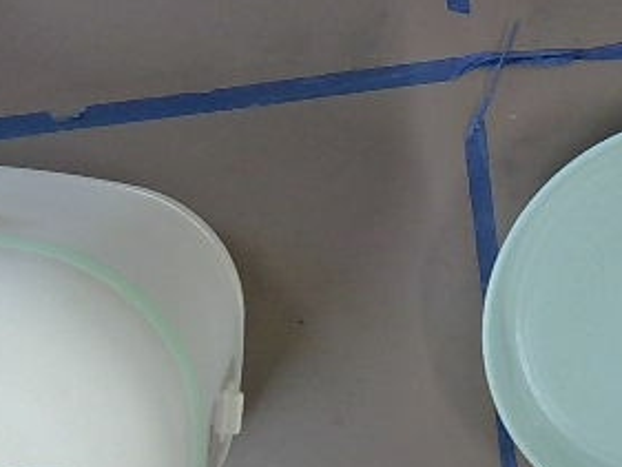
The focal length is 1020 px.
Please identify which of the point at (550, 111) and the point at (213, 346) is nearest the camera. point at (213, 346)
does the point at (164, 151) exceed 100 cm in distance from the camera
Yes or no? No
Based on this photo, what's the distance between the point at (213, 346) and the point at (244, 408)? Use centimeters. 12.3
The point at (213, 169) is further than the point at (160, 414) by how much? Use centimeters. 15.4
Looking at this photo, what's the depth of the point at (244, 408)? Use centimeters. 50.3
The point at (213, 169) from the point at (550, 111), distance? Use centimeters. 15.5
